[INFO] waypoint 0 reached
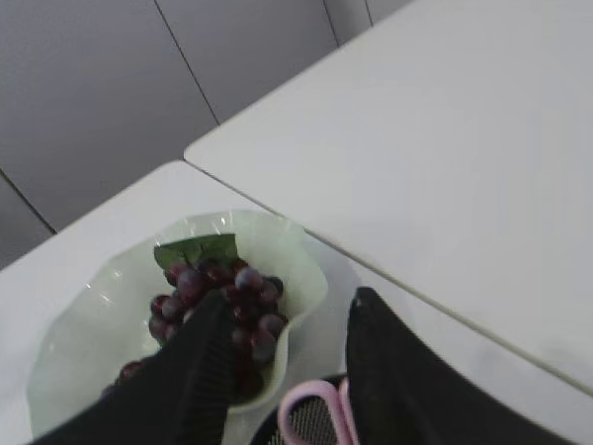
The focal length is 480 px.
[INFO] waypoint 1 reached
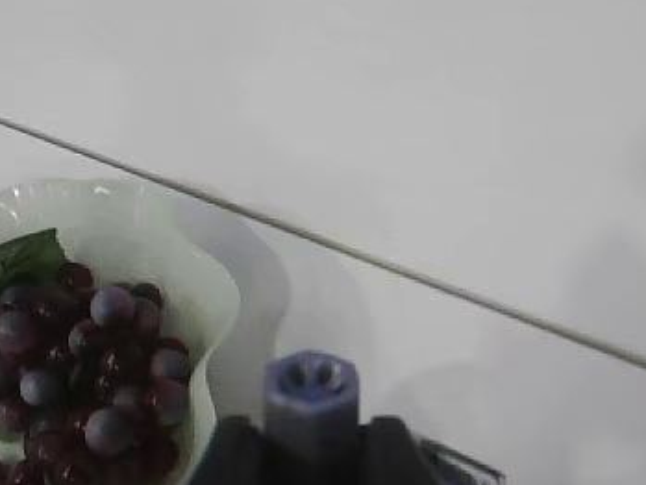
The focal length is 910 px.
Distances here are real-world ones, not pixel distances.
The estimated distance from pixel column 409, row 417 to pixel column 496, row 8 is 23 cm.
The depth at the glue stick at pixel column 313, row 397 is 10 cm.
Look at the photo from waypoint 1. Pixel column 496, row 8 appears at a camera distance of 49 cm.
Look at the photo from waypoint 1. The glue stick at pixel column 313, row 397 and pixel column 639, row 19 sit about 40 cm from each other.
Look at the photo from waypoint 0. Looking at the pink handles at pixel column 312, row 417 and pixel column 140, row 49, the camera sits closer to the pink handles at pixel column 312, row 417.
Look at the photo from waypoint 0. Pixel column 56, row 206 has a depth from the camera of 102 cm.
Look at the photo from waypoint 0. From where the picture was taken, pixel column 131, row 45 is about 101 cm away.
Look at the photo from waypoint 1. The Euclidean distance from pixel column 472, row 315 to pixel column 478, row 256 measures 3 cm.
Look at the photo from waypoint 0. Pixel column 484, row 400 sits 7 cm from the camera.
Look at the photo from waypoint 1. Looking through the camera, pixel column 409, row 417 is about 39 cm away.
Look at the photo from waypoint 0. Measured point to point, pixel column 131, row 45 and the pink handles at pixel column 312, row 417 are 100 cm apart.
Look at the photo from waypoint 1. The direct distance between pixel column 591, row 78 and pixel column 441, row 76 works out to 8 cm.
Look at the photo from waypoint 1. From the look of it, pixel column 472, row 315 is 40 cm from the camera.
